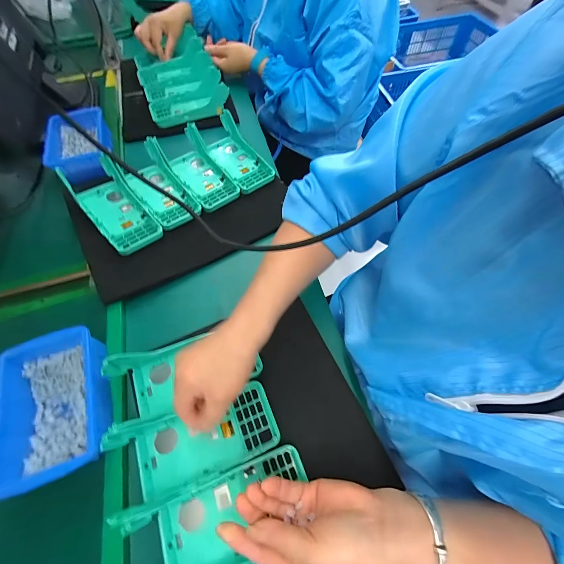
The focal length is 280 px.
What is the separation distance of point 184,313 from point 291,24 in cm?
63.9

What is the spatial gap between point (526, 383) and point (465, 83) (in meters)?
0.211

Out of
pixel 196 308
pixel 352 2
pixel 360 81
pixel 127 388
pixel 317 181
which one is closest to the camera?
pixel 317 181

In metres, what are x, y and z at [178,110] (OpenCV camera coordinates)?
(-0.228, -0.378, 0.614)

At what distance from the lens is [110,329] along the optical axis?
0.382m

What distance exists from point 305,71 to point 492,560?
2.661 ft

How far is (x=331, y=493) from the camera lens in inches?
9.98

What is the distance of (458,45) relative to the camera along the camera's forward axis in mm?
1689

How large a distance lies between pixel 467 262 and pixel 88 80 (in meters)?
0.873

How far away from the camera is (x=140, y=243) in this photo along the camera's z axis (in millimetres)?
436

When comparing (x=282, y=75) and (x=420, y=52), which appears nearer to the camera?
(x=282, y=75)

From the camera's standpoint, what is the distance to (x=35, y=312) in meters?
0.396

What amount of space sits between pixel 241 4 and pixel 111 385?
0.985 metres

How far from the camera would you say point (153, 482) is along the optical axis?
300mm

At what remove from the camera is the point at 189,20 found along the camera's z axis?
2.373 feet

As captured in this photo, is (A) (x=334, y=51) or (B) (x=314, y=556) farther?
(A) (x=334, y=51)

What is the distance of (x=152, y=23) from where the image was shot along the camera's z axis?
2.115 feet

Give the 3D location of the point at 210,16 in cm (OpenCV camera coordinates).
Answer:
(-18.6, -68.9, 72.3)

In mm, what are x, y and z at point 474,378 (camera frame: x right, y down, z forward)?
(136, 68, 197)

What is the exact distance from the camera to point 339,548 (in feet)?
0.698

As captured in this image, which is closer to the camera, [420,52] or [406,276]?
[406,276]

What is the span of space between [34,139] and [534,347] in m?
0.784

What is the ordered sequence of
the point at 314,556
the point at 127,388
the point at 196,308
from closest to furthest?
the point at 314,556
the point at 127,388
the point at 196,308
